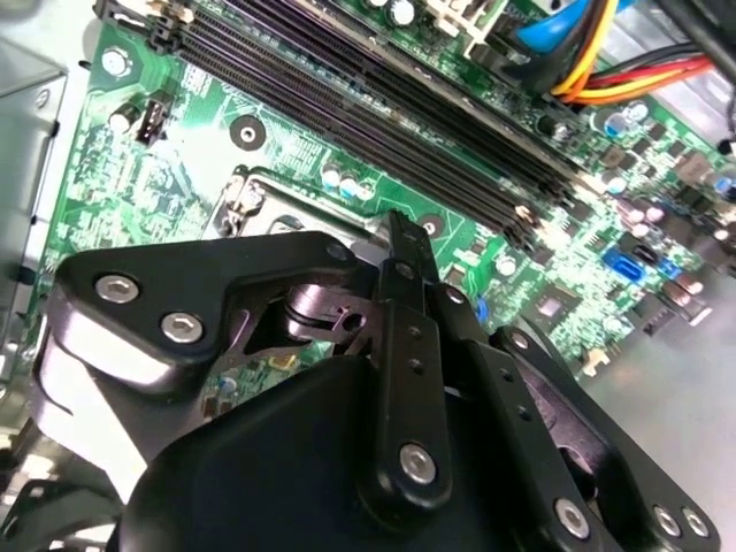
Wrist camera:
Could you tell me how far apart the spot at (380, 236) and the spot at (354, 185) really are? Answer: Around 24 mm, point to point.
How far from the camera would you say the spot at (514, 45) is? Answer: It's about 131 mm away.
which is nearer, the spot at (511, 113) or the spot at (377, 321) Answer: the spot at (377, 321)
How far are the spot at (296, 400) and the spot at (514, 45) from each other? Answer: Estimated: 117 mm.
